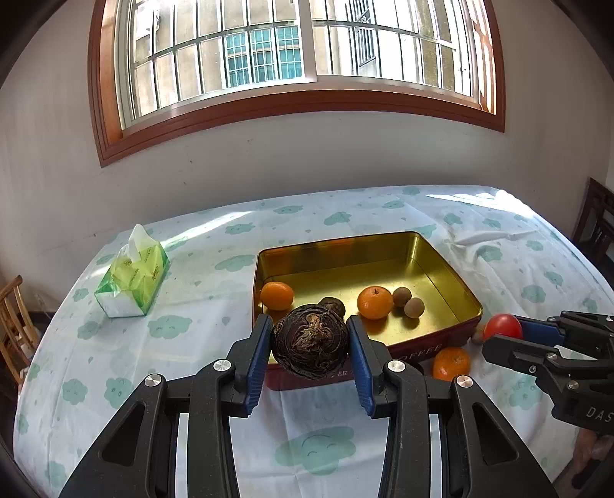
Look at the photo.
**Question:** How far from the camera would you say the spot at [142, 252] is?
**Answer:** 0.310 metres

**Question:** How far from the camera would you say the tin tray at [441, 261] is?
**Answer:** 0.271 metres

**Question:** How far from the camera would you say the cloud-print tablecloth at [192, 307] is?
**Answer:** 0.301 metres

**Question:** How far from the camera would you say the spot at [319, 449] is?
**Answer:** 0.151 metres

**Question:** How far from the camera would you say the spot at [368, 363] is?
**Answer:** 0.081 metres

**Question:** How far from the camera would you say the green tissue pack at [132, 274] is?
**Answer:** 0.285 metres

